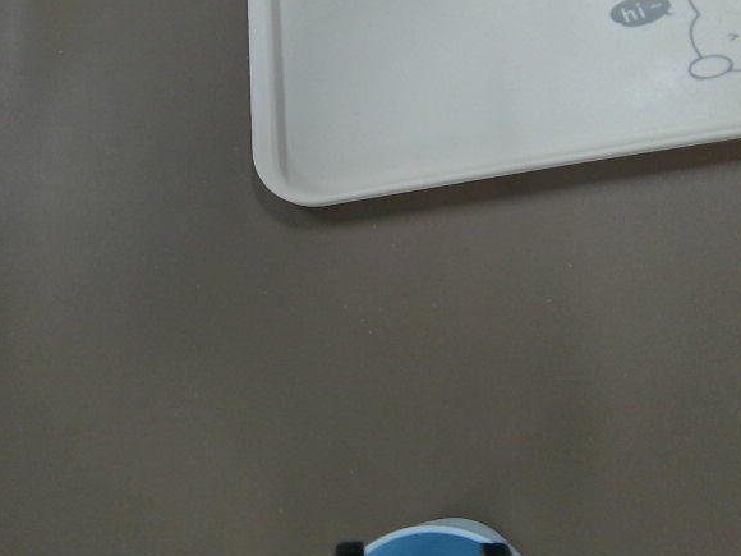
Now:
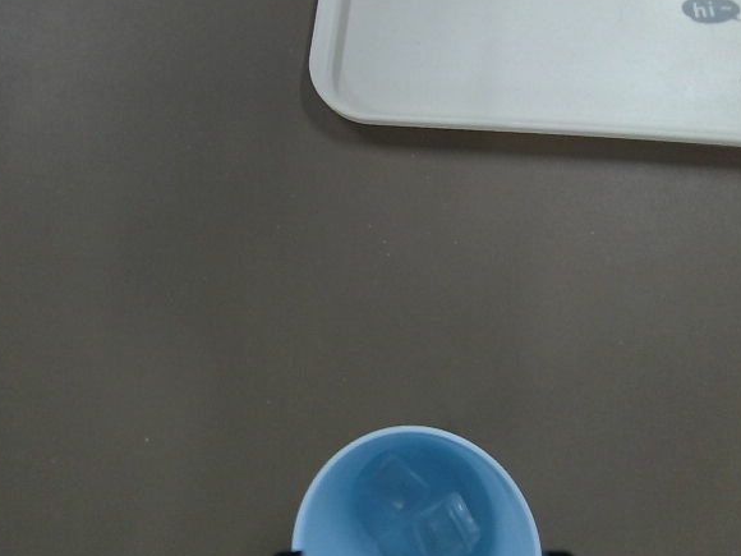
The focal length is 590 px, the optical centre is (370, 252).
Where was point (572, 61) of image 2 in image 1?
[513, 96]
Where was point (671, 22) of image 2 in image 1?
[603, 33]
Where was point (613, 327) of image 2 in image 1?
[615, 360]
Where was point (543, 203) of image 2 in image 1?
[515, 246]
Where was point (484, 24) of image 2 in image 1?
[418, 80]
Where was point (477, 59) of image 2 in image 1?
[417, 116]
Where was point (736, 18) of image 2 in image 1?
[668, 13]
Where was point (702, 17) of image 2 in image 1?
[633, 20]
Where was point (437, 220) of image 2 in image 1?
[412, 287]
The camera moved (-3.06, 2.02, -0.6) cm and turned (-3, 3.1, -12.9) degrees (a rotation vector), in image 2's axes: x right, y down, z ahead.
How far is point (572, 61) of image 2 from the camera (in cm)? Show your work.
Match in image 1: (513, 96)
Lens distortion: small
Corrected for the turn = (513, 96) rotated by (3, -3.1, 12.9) degrees = (516, 98)
Parallax in x = 516 − 572 = -56 px
Pixels from centre = 516 − 370 = 146 px
Depth = (focal length × move right − pixels from centre × move ahead) ÷ parallax = (590 × (-3.06) − 146 × (-0.6)) ÷ (-56) = (-1805.4 − (-87.6)) ÷ (-56) = -1717.8 ÷ (-56) = 30.7 cm
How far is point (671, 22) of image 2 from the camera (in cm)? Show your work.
Match in image 1: (603, 33)
Lens distortion: small
Corrected for the turn = (603, 33) rotated by (3, -3.1, 12.9) degrees = (617, 57)
Parallax in x = 617 − 671 = -54 px
Pixels from centre = 617 − 370 = 247 px
Depth = (focal length × move right − pixels from centre × move ahead) ÷ parallax = (590 × (-3.06) − 247 × (-0.6)) ÷ (-54) = (-1805.4 − (-148.2)) ÷ (-54) = -1657.2 ÷ (-54) = 30.7 cm
